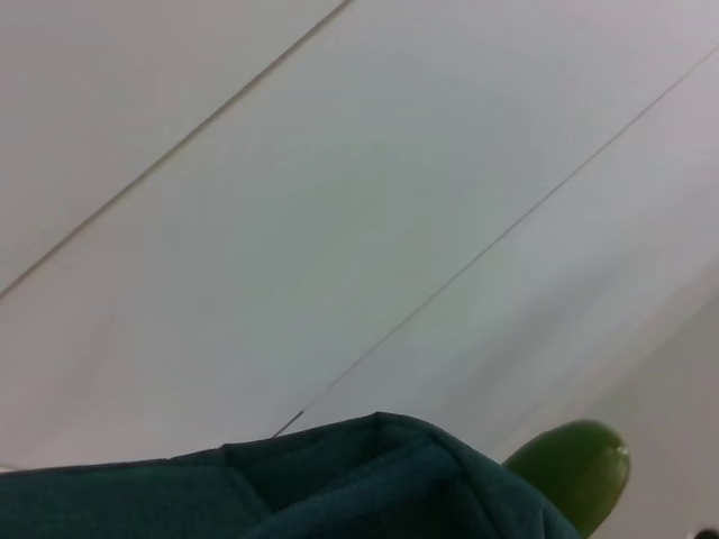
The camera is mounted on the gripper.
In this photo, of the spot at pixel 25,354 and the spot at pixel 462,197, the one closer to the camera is the spot at pixel 25,354.
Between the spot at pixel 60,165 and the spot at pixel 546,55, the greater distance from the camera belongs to the spot at pixel 546,55.
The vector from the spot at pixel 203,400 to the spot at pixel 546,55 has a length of 40 cm.
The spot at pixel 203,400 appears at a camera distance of 58 cm.
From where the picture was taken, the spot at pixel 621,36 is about 59 cm away.
